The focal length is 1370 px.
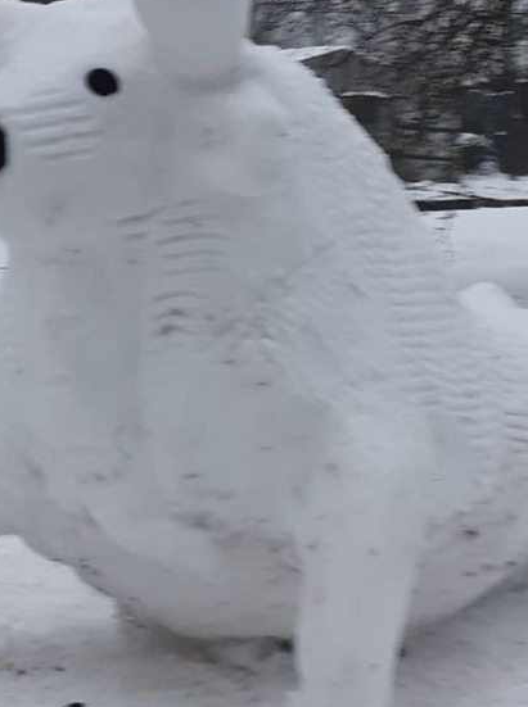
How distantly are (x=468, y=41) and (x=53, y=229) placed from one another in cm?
750

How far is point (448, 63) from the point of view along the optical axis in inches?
372

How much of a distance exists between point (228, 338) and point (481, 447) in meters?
0.62

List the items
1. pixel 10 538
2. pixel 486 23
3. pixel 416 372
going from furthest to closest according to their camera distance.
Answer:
pixel 486 23 → pixel 10 538 → pixel 416 372

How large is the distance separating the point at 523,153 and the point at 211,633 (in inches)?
490

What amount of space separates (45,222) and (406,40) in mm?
7696

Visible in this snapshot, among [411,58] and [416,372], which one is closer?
[416,372]

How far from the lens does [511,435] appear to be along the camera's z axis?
284 cm

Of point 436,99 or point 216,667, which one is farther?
point 436,99

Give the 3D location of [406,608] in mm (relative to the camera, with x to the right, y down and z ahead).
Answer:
(258, 464, 2503)

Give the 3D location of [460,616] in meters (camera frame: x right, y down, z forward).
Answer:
(0.44, 0.60, 3.13)

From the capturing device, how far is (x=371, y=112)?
993 centimetres

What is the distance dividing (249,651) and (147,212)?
1008 mm

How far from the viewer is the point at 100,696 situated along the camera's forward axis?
2773mm

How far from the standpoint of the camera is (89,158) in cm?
229

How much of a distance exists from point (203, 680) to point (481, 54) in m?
7.25

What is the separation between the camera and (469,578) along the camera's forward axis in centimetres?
284

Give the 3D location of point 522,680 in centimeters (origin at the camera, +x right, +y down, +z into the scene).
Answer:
(53, 68, 287)

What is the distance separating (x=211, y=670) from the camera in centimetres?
288

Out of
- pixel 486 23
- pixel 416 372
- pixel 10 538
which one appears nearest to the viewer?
pixel 416 372

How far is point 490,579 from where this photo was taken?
2.91 metres

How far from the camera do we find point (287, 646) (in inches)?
115
